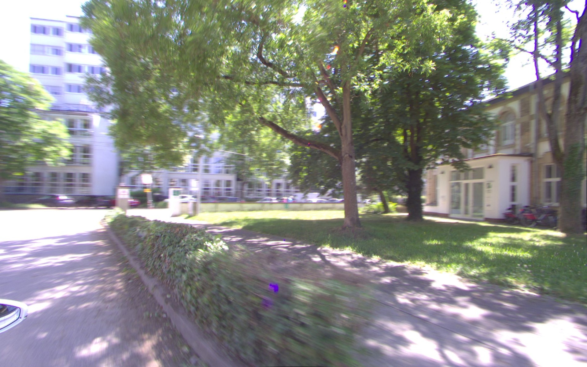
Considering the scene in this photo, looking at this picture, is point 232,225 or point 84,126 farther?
point 84,126

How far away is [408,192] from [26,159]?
38.2 m

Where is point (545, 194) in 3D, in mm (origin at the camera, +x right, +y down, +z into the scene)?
(14032, 317, 16704)

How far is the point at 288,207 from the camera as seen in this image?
2513 centimetres

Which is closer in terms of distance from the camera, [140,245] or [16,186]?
[140,245]

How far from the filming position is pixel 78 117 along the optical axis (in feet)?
130

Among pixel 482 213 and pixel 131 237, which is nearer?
pixel 131 237

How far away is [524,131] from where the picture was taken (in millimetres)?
17664

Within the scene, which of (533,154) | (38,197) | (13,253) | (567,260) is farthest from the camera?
(38,197)

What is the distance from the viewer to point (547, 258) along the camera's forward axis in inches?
239

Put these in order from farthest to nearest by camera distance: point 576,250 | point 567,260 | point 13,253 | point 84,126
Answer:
point 84,126 > point 13,253 > point 576,250 > point 567,260

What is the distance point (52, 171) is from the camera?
129ft

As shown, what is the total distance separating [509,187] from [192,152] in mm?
17688

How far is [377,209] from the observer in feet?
82.5

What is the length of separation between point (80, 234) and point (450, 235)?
1281 centimetres

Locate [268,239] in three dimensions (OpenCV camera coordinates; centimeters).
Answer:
(-72, 141, 867)

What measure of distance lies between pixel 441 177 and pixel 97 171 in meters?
41.7

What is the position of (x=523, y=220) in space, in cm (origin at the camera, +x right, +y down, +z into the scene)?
(1126, 149, 1472)

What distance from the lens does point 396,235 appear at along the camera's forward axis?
379 inches

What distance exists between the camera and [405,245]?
308 inches

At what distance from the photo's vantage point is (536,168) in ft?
55.3

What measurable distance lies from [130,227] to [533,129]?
2078 centimetres

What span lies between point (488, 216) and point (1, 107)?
40173 mm
